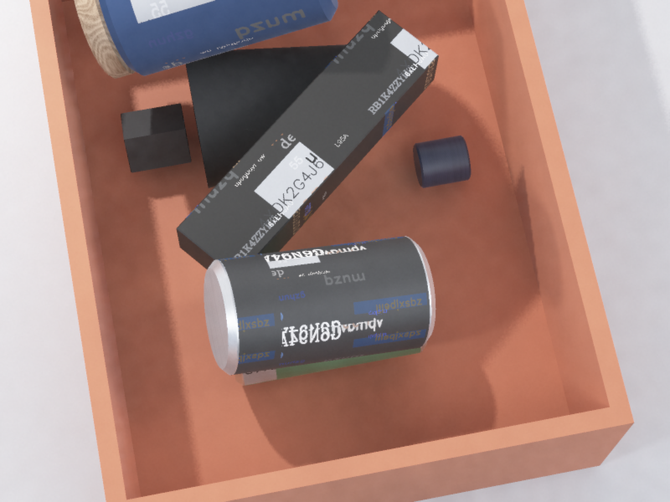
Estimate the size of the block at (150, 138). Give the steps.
Actual span ~ 4.0 cm
Opposite edges: (125, 143), (186, 132)
Span in the image = sqrt((186 - 125)**2 + (143 - 132)**2) = 62 px
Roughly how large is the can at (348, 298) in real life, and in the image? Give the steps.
Actual span ~ 13.1 cm
Opposite edges: (206, 319), (433, 287)
Span in the image = sqrt((433 - 206)**2 + (319 - 287)**2) = 229 px
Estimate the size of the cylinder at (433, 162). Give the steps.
Actual span ~ 3.6 cm
Opposite edges: (414, 166), (469, 156)
Span in the image = sqrt((469 - 414)**2 + (166 - 156)**2) = 56 px
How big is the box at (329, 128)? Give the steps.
Actual span ~ 19.2 cm
Opposite edges: (202, 266), (415, 37)
Span in the image = sqrt((415 - 202)**2 + (266 - 37)**2) = 313 px
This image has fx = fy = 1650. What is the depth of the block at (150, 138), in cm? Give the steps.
Distance from the camera = focal length * actual span / span in the image = 1650 * 4.0 / 62 = 106.5 cm
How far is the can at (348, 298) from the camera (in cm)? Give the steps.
Distance from the camera = focal length * actual span / span in the image = 1650 * 13.1 / 229 = 94.4 cm
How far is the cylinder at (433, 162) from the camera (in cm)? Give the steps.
Distance from the camera = focal length * actual span / span in the image = 1650 * 3.6 / 56 = 106.1 cm
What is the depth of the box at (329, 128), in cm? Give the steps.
Distance from the camera = focal length * actual span / span in the image = 1650 * 19.2 / 313 = 101.2 cm
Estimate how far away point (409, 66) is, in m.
1.010
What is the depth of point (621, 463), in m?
1.048
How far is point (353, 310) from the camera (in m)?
0.923
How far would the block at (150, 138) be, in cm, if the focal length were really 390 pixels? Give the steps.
Distance from the camera = focal length * actual span / span in the image = 390 * 4.0 / 62 = 25.2 cm
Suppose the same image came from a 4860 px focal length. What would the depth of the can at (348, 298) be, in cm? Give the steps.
Distance from the camera = focal length * actual span / span in the image = 4860 * 13.1 / 229 = 278.0 cm
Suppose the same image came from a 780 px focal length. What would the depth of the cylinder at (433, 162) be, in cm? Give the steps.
Distance from the camera = focal length * actual span / span in the image = 780 * 3.6 / 56 = 50.1 cm
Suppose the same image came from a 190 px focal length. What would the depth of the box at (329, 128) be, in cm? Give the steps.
Distance from the camera = focal length * actual span / span in the image = 190 * 19.2 / 313 = 11.7 cm
